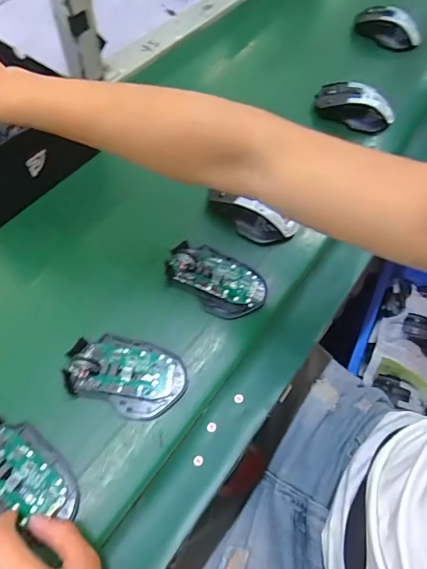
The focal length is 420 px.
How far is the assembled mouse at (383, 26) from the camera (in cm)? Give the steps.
Opposite edges: (360, 12), (420, 43)
Actual span ~ 12.3 cm
Span in the image = sqrt((420 - 360)**2 + (43 - 12)**2) = 68 px
Depth = focal length * actual span / span in the image = 420 * 12.3 / 68 = 76.0 cm
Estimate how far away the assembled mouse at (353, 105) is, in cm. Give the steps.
Opposite edges: (318, 91), (393, 121)
Actual span ~ 12.1 cm
Span in the image = sqrt((393 - 318)**2 + (121 - 91)**2) = 81 px
Depth = focal length * actual span / span in the image = 420 * 12.1 / 81 = 62.7 cm
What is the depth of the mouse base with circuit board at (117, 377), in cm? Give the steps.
Opposite edges: (67, 352), (181, 397)
Actual span ~ 12.0 cm
Span in the image = sqrt((181 - 67)**2 + (397 - 352)**2) = 123 px
Depth = focal length * actual span / span in the image = 420 * 12.0 / 123 = 41.0 cm
